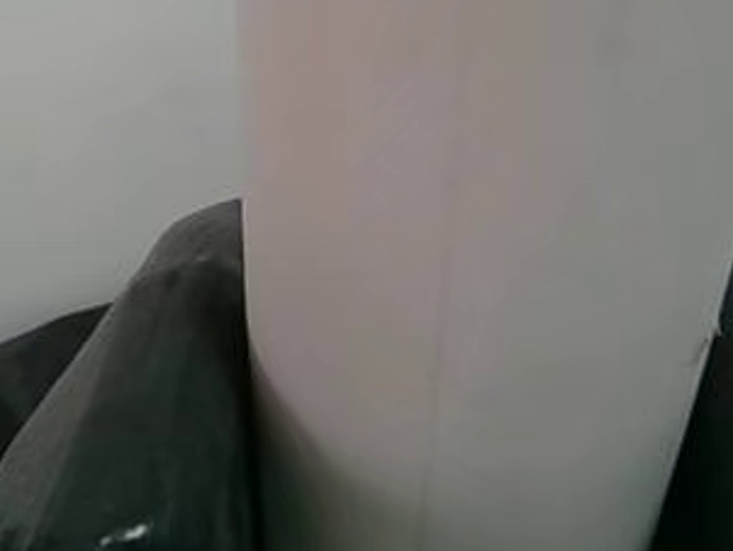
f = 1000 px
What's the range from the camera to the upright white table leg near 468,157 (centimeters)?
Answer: 5.4
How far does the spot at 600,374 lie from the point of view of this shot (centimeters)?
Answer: 6.1
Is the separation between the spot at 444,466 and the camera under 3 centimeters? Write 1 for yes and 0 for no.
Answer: 0
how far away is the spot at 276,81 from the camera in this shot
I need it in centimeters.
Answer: 5.8
